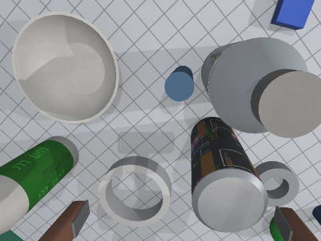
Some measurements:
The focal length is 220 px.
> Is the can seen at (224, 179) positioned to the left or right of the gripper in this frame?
right
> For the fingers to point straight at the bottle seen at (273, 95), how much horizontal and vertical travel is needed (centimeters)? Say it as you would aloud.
four centimetres to the right, then six centimetres up
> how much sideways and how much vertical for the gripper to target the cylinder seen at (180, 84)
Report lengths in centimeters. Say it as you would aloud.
zero centimetres to the left, then five centimetres up
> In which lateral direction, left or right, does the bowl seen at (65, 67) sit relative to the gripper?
left
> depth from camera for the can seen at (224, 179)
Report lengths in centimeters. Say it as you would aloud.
fourteen centimetres
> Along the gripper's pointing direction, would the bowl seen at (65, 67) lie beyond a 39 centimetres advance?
no
